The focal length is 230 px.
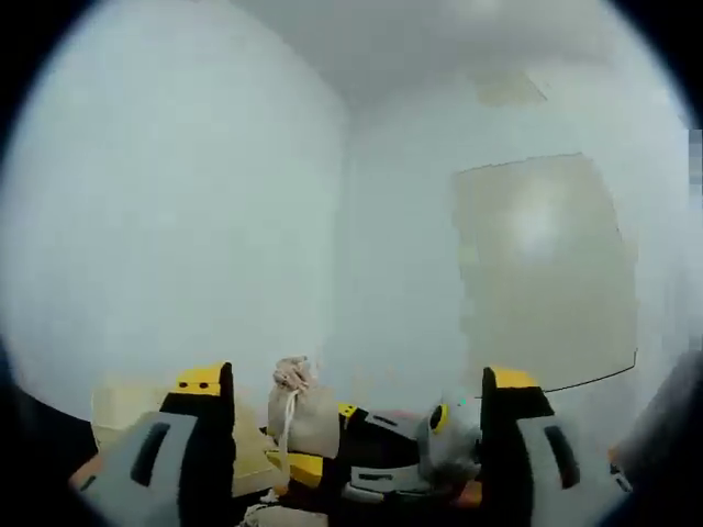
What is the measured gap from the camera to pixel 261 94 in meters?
0.719

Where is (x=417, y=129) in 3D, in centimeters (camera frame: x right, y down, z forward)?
(29.4, -64.1, 94.6)

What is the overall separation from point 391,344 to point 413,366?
10.5cm

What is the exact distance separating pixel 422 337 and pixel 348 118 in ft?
4.355

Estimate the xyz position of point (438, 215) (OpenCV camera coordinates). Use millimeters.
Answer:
(289, -168, 766)

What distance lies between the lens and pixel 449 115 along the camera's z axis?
865 millimetres

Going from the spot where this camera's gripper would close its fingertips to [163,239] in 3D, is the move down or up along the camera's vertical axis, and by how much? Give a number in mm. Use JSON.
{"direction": "up", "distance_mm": 109}

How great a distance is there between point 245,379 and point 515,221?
95.4 centimetres

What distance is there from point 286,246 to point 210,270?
302 millimetres

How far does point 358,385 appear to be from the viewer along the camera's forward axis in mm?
734

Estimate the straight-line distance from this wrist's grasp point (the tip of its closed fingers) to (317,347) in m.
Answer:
0.782

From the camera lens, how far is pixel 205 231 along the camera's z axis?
0.535 meters

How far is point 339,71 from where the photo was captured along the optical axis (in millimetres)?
1057

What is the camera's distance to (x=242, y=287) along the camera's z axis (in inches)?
24.35

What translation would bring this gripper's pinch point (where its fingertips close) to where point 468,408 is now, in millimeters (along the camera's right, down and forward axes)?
(90, 63, 16)

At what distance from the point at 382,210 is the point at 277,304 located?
53.5cm

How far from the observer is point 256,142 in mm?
702

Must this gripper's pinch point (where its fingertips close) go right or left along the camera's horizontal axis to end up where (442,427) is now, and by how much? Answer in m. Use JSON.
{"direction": "right", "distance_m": 0.068}

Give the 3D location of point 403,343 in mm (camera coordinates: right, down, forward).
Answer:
(151, 252, 701)

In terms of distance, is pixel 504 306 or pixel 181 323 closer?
pixel 181 323

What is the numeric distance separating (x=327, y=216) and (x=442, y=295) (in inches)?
23.23

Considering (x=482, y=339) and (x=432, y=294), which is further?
(x=432, y=294)

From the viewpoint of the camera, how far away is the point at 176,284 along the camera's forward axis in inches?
17.40

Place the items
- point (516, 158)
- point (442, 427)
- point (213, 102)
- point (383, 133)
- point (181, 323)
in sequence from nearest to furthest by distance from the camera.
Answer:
point (442, 427) < point (181, 323) < point (213, 102) < point (516, 158) < point (383, 133)

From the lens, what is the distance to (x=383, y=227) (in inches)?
34.53

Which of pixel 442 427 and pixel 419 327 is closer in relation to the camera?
pixel 442 427

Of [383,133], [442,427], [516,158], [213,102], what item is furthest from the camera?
[383,133]
